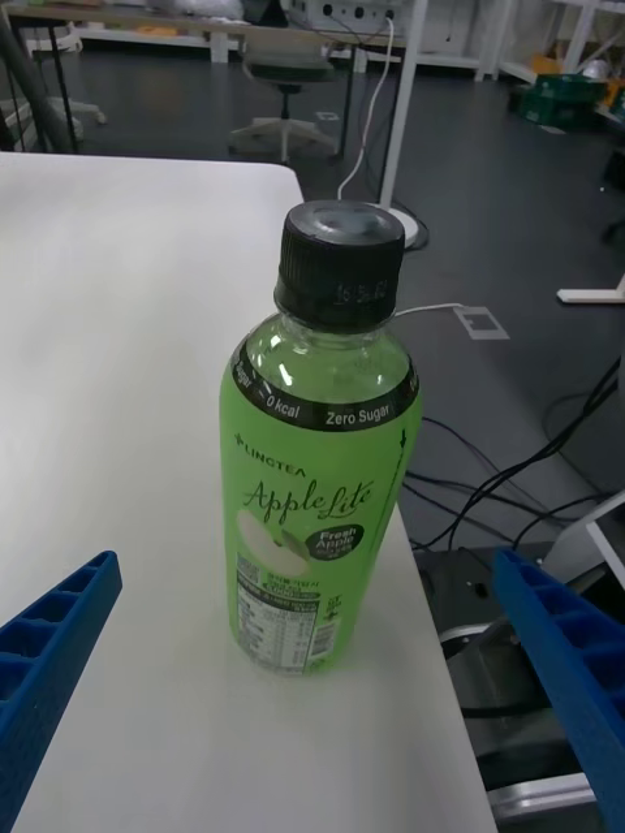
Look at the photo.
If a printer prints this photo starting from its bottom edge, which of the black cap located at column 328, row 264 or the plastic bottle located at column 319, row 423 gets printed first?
the plastic bottle
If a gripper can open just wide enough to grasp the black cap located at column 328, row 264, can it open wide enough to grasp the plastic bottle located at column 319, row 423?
no
